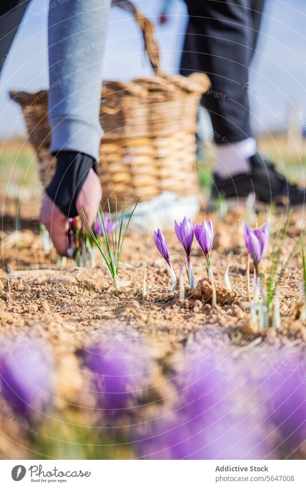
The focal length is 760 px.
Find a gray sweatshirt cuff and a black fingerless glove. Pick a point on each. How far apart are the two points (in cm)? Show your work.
Gray sweatshirt cuff: at (76, 136), depth ≈ 136.9 cm
Black fingerless glove: at (69, 180), depth ≈ 135.7 cm
Offset across the image ≈ 8.1 cm
Depth offset = 136.9 − 135.7 = 1.2 cm
Straight-line distance = √(offset across the image² + depth offset²) = √(8.1² + 1.2²) = 8.2 cm
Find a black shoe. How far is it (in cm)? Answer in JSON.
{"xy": [259, 186], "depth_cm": 189.4}
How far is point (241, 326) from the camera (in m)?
1.09
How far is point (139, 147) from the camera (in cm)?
180.1
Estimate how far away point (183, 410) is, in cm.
102.6
